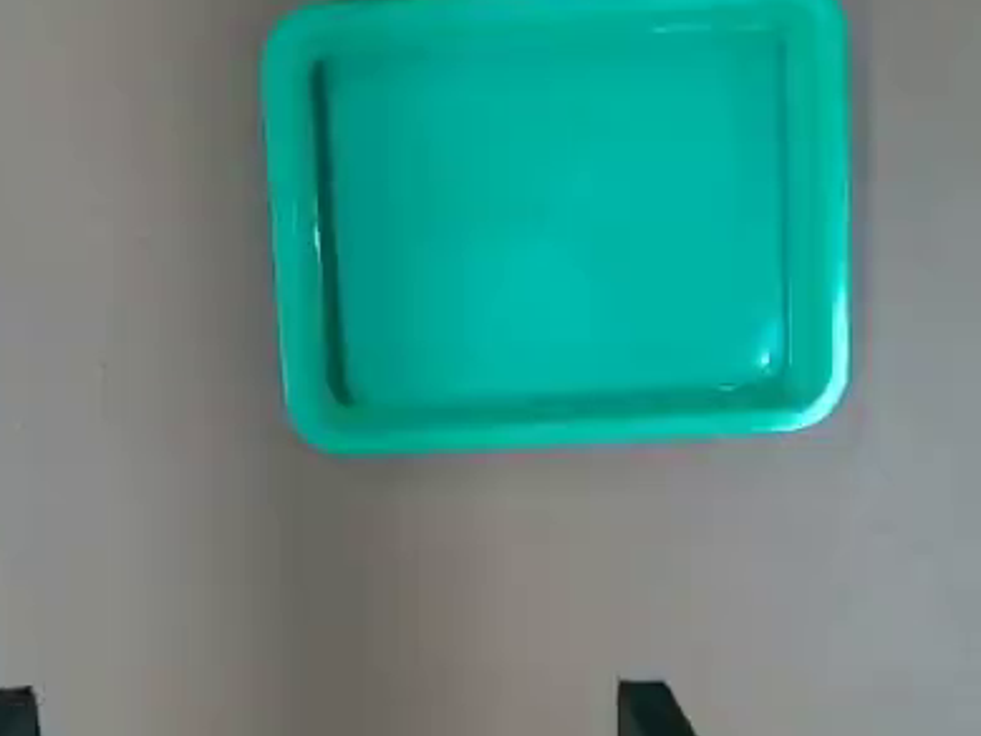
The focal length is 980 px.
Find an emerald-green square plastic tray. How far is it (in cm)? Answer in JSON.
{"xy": [558, 202], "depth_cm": 59.4}
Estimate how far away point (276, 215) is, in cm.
57.6
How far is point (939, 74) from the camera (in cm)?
57.5
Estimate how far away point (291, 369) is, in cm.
58.7
